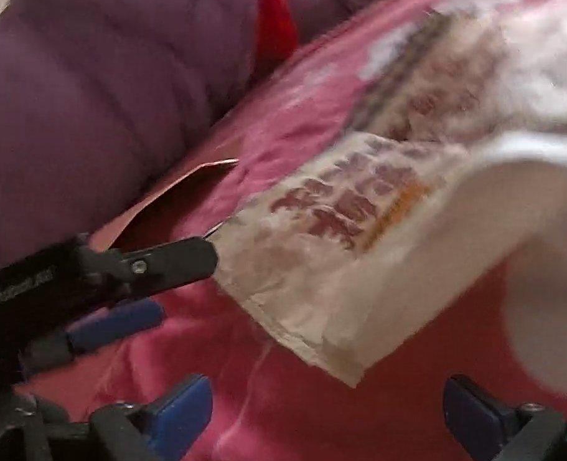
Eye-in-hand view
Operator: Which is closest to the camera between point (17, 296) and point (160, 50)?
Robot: Point (17, 296)
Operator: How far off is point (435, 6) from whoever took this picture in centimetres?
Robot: 59.6 centimeters
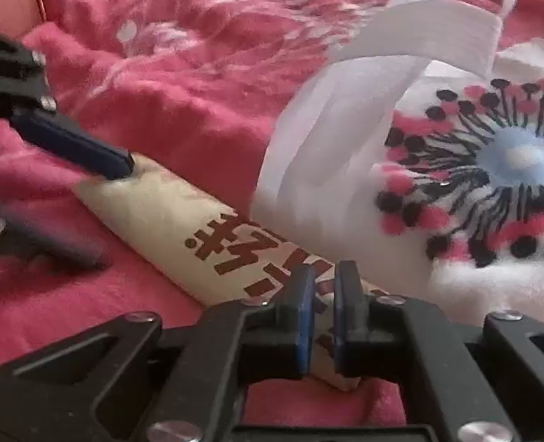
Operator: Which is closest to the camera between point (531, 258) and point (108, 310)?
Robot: Point (531, 258)
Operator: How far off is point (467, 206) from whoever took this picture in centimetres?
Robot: 17.4 centimeters
